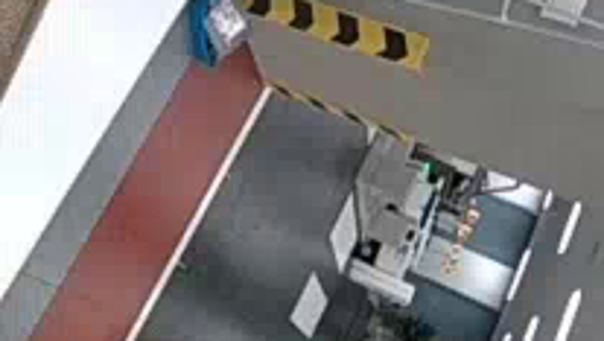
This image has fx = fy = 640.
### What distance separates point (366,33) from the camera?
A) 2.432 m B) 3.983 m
A

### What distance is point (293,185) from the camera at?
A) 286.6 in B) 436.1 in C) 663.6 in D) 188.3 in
D

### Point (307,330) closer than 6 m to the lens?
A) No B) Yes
A

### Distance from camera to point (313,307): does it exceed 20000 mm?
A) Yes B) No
B

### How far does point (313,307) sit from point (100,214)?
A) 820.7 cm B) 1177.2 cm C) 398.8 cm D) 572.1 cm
D

